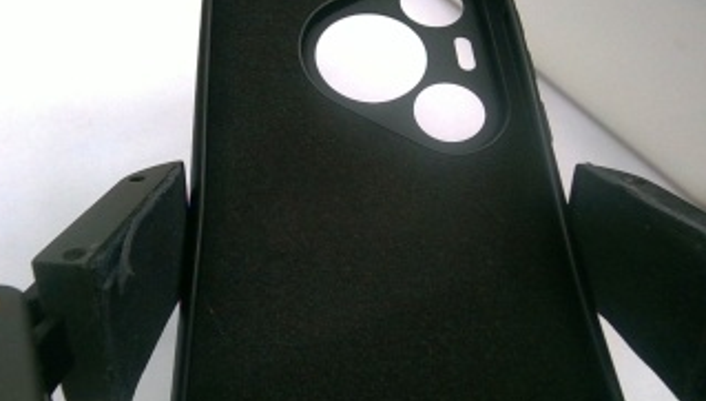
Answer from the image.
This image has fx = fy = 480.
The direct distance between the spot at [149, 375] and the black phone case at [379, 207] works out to 11.3 cm.
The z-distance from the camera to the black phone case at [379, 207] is 9.4 cm.
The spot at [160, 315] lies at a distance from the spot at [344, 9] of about 8.3 cm.
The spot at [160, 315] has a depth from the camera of 7.8 cm.
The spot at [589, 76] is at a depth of 30.9 cm.
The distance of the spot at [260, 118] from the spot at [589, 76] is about 27.8 cm.
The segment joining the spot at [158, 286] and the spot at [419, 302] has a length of 4.4 cm.
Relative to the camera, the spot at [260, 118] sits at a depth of 9.8 cm.
